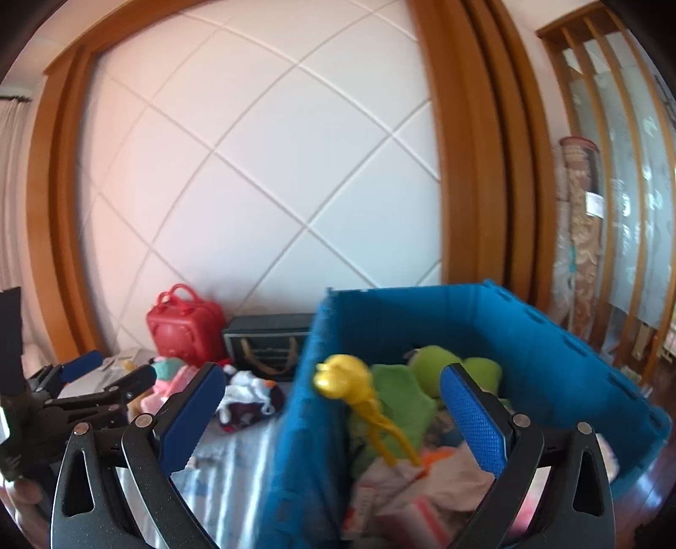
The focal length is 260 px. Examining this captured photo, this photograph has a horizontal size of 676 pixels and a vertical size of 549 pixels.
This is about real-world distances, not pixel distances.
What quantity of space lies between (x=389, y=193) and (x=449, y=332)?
1.509 feet

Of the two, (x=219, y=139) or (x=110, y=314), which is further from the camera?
(x=110, y=314)

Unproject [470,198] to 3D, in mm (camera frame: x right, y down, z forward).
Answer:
(415, -272, 681)

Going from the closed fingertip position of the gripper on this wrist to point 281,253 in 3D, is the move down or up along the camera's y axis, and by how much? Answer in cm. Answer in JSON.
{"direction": "up", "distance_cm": 14.6}

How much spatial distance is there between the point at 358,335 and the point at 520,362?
36.5 cm

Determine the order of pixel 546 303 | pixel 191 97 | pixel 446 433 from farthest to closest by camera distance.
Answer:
pixel 546 303, pixel 191 97, pixel 446 433

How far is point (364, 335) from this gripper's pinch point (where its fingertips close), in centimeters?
48.2

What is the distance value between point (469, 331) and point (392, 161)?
55.4cm

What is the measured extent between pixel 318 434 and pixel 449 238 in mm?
674

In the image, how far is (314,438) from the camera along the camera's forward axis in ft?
0.70

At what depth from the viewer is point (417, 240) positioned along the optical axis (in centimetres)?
81.7

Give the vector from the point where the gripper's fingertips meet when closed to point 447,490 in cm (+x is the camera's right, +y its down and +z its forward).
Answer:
(12.3, 18.3, 7.0)

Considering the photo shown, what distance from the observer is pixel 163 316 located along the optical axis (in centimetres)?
67.8

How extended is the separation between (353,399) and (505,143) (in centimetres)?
88.0

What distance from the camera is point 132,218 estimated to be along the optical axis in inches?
28.80

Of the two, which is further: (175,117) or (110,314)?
(110,314)

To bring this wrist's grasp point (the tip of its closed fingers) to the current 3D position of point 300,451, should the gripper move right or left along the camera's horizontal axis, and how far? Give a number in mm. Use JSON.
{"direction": "left", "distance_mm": 27}

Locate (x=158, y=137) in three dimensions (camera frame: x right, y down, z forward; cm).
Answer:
(-62.6, -53.8, 65.7)

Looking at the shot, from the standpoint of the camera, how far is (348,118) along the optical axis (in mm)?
695

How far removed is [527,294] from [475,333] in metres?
0.39

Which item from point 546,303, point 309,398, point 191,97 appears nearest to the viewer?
point 309,398

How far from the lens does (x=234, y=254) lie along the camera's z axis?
2.627 feet

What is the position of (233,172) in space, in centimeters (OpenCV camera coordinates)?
(-31.5, -36.8, 72.5)

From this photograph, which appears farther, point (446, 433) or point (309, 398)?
point (446, 433)

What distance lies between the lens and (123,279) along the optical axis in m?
0.79

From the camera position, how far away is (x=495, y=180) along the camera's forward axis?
0.63 m

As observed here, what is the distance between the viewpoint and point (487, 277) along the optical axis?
72.3 centimetres
